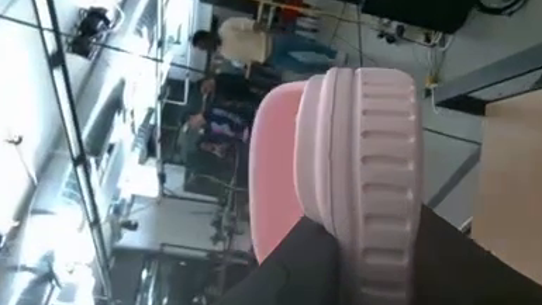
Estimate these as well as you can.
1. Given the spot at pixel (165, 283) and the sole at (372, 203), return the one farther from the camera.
the spot at pixel (165, 283)
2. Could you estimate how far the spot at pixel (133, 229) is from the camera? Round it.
approx. 5.2 m
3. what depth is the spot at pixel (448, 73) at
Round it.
approx. 2.4 m
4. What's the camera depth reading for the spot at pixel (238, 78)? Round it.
approx. 4.9 m
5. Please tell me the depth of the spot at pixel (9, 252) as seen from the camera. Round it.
approx. 4.9 m
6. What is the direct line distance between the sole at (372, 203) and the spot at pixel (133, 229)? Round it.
approx. 5.4 m
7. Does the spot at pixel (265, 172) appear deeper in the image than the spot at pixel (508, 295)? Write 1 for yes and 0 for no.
1
